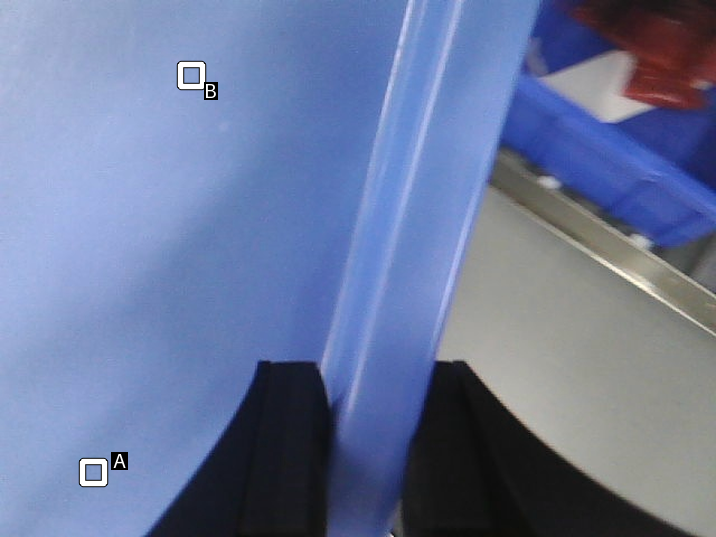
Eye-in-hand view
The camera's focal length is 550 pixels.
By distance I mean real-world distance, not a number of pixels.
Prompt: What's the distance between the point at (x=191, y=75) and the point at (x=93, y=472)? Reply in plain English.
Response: The point at (x=191, y=75) and the point at (x=93, y=472) sit about 12.0 cm from each other.

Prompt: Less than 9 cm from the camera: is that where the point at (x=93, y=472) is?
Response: no

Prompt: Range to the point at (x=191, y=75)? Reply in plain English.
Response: Seen from the camera, the point at (x=191, y=75) lies at a depth of 15.8 cm.

